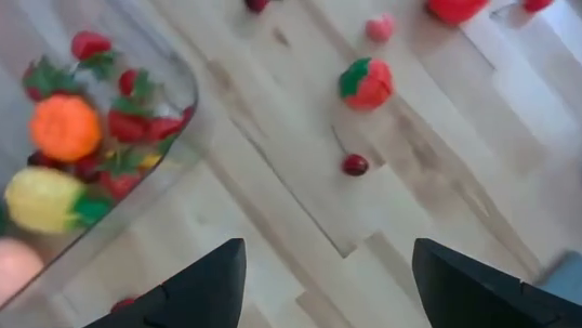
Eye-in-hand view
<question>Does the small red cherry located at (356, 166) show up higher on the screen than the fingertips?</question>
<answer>Yes.</answer>
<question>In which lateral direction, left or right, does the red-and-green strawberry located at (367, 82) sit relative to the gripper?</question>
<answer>Right.</answer>
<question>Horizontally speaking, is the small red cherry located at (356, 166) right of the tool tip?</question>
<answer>Yes.</answer>
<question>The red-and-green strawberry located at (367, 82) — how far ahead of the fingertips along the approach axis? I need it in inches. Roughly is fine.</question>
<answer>8 inches.</answer>
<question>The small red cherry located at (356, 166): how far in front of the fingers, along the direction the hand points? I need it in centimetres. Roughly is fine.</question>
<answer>21 centimetres.</answer>
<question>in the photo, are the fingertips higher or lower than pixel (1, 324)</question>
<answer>Higher.</answer>
